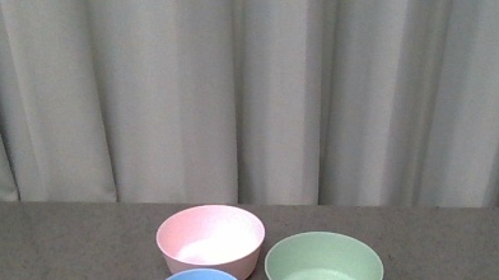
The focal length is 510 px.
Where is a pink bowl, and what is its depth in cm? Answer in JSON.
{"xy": [218, 237], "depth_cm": 61.7}
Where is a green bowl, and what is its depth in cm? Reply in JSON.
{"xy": [326, 275], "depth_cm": 56.2}
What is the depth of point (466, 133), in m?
0.677
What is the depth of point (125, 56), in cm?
62.0
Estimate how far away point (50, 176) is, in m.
0.693
